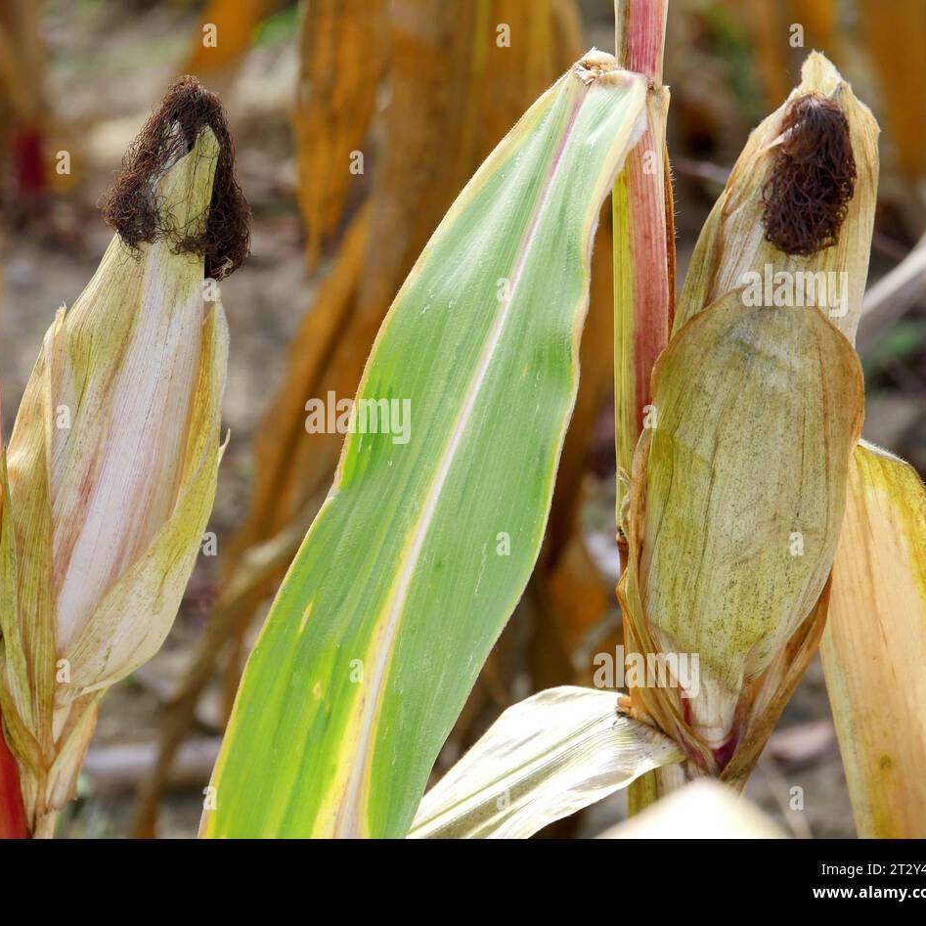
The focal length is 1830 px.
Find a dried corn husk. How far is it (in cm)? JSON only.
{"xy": [114, 457], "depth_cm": 62.5}
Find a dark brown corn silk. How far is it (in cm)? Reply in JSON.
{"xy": [158, 157], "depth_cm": 62.1}
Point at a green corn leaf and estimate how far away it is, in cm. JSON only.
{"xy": [432, 491], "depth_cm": 62.5}
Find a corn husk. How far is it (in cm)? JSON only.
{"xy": [752, 435], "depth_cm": 61.3}
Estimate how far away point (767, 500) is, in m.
0.61
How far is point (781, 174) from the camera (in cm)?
61.5
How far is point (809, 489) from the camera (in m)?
0.61
